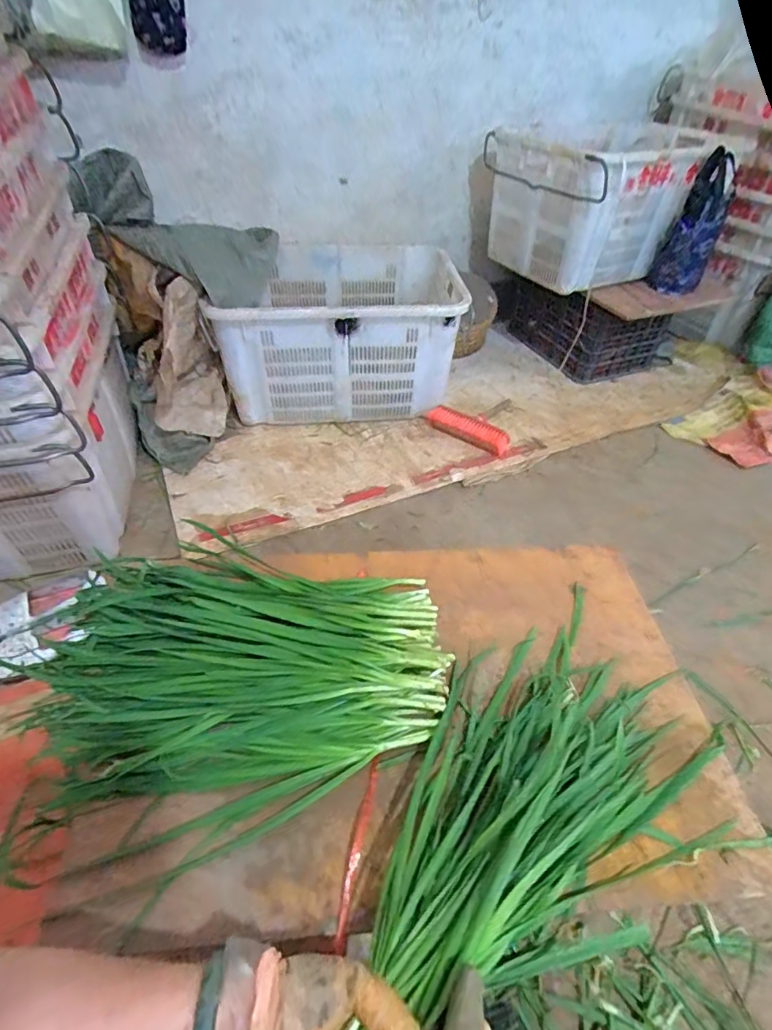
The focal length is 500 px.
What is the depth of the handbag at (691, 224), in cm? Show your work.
Endpoints: (732, 153), (664, 294)
Physical span ≈ 47.1 cm
Apparent span = √((732 − 664)² + (294 − 153)²) = 157 px
Depth = focal length × physical span / apparent span = 500 × 47.1 / 157 = 150.0 cm
